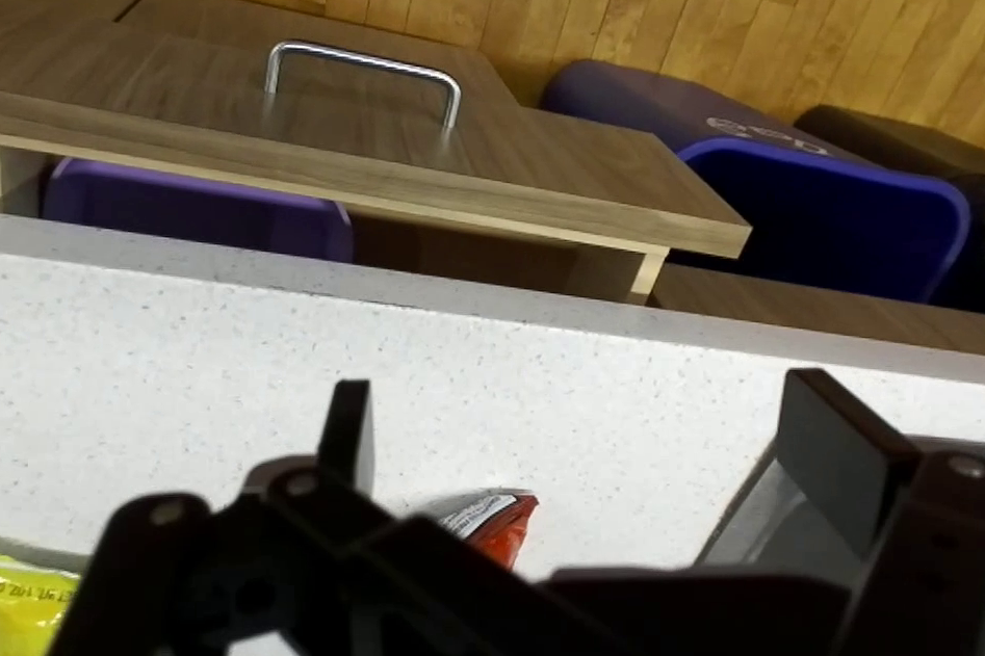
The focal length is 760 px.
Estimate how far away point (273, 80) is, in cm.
41.0
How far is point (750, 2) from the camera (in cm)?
105.4
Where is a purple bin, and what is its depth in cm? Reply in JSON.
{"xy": [106, 195], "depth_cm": 44.8}
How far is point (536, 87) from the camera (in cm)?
108.7
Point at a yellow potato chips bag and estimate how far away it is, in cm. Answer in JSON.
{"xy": [18, 594], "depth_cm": 39.9}
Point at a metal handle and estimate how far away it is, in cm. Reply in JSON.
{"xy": [290, 45], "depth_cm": 41.4}
